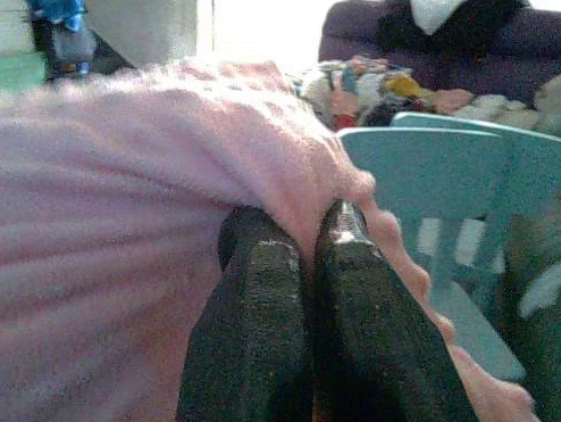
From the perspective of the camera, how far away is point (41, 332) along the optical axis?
0.287 feet

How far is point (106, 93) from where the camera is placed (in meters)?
0.112

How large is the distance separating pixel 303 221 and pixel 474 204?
102.1 cm

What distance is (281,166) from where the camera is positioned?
0.307ft

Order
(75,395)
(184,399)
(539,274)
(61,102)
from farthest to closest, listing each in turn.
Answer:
(539,274)
(61,102)
(75,395)
(184,399)

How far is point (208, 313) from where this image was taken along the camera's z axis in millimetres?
70

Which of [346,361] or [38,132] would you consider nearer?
[346,361]

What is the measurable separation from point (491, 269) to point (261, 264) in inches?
47.76

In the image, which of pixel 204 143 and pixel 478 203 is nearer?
pixel 204 143

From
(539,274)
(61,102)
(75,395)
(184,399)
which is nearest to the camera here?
(184,399)

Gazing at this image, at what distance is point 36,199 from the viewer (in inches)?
3.79

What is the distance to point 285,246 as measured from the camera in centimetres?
7.5

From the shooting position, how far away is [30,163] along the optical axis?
99 mm

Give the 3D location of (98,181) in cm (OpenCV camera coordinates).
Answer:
(-3.9, -0.6, 9.9)

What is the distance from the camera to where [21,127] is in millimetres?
104

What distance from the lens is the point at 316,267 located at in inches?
3.13

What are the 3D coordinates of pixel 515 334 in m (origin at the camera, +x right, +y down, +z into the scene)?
(0.492, 0.259, 1.020)

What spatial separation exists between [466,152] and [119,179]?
0.968m

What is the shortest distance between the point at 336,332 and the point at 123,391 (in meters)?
0.049

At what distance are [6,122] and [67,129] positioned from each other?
0.053 ft

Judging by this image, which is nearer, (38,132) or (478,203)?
(38,132)

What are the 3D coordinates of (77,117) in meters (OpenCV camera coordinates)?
(-0.048, -0.022, 0.107)

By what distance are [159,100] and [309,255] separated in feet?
0.168
